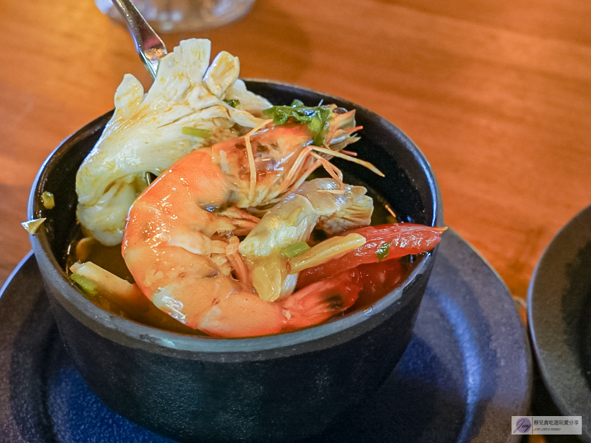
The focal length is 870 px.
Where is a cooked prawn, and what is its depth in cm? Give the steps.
Pixel: (213, 222)
Endpoints: (172, 315), (348, 113)
Size in pixels = √((348 - 172)² + (315 - 113)²) = 268 px
Physical size ≈ 8.2 cm
Distance from the camera = focal length × physical size / size in pixels = 870 × 8.2 / 268 = 26.6 cm
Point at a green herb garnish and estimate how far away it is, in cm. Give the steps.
Pixel: (302, 117)
Endpoints: (266, 108), (328, 125)
Size in pixels = √((328 - 266)² + (125 - 108)²) = 64 px
Physical size ≈ 2.1 cm
Distance from the camera = focal length × physical size / size in pixels = 870 × 2.1 / 64 = 28.5 cm
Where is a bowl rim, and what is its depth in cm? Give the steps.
Pixel: (213, 343)
Endpoints: (44, 276), (431, 259)
Size in pixels = √((431 - 44)² + (276 - 259)²) = 387 px
Physical size ≈ 10.5 cm
Distance from the camera = focal length × physical size / size in pixels = 870 × 10.5 / 387 = 23.6 cm
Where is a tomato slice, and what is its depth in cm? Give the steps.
Pixel: (377, 249)
Endpoints: (298, 277), (442, 227)
Size in pixels = √((442 - 298)² + (277 - 227)²) = 152 px
Physical size ≈ 4.6 cm
Distance from the camera = focal length × physical size / size in pixels = 870 × 4.6 / 152 = 26.3 cm
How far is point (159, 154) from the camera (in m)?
0.286
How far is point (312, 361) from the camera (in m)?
0.234
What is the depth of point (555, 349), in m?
0.301
